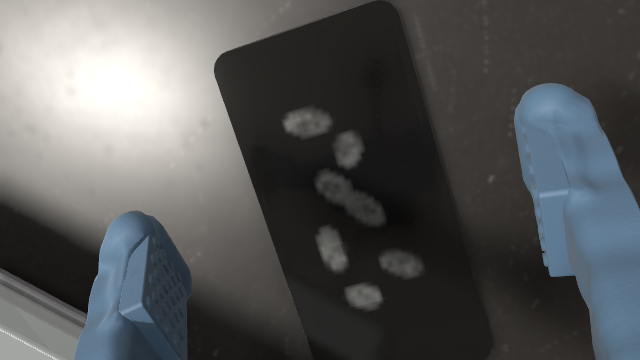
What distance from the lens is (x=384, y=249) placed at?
20.9cm

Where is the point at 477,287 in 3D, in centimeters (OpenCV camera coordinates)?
(6.7, 4.6, 21.2)

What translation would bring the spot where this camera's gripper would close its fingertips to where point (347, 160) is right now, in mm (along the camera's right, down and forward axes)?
(7, -12, 67)

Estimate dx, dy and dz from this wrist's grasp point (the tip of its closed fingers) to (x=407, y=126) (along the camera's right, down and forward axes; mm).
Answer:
(30, -26, 62)

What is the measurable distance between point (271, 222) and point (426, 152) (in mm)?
71

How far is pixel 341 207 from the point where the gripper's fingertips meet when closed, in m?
0.072

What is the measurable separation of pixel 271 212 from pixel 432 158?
0.231 ft

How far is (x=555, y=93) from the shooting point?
11.1cm

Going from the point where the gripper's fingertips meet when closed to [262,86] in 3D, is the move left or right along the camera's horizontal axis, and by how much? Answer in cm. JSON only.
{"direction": "left", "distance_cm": 2.8}

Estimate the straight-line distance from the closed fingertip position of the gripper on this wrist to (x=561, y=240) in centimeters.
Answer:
5.8

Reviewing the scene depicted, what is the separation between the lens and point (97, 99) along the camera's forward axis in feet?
0.698

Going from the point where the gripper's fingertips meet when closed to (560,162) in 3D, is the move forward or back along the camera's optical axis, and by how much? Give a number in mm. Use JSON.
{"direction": "back", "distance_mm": 38}

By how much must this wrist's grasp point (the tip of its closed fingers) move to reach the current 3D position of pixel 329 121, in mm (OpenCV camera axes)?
(-1, -28, 65)

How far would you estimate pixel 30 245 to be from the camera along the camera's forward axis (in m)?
0.230

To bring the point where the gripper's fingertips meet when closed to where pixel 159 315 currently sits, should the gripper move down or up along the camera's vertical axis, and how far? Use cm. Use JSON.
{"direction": "down", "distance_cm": 2.6}

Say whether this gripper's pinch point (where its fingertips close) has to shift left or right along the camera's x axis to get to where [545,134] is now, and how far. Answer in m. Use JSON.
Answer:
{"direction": "right", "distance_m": 0.044}

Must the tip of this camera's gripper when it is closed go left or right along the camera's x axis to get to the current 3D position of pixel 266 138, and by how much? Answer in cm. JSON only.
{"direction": "left", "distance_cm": 2.7}

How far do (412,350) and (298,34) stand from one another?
5.59 inches

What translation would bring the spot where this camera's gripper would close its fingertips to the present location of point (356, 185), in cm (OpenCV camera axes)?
(1.0, -0.2, 6.9)

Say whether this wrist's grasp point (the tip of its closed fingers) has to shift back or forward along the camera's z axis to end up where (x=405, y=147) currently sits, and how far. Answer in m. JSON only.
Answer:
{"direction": "forward", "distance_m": 0.064}
